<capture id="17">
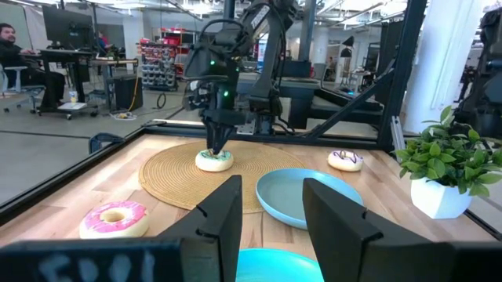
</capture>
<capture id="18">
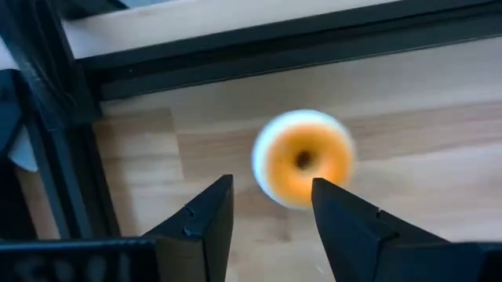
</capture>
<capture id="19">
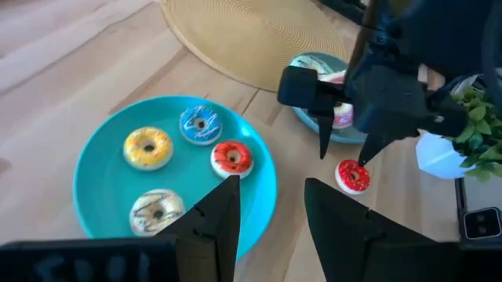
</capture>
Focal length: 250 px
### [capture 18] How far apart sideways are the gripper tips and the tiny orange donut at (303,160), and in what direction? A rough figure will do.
right: 19 mm

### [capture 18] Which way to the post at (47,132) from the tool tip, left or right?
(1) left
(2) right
1

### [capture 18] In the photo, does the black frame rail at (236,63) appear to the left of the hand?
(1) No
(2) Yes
2

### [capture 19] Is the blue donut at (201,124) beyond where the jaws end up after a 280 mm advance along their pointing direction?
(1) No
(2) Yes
1

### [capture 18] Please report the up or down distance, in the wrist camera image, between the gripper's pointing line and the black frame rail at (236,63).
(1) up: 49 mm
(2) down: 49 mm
1

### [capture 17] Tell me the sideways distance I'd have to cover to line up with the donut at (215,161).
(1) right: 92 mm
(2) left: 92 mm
2

